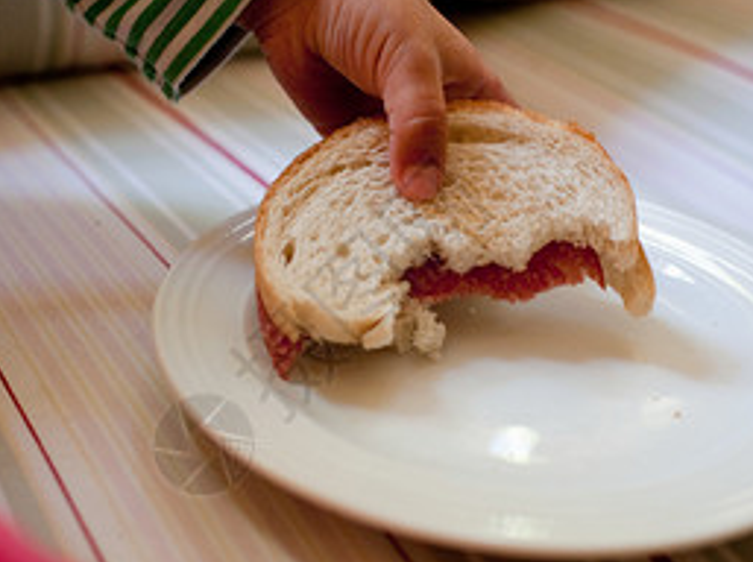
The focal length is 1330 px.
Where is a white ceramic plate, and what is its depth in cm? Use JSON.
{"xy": [543, 405], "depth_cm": 37.5}
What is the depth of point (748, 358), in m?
0.39
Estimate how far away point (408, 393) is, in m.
0.38
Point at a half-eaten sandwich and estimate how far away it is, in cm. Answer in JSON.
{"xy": [440, 241], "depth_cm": 39.7}
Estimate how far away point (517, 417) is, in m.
0.37
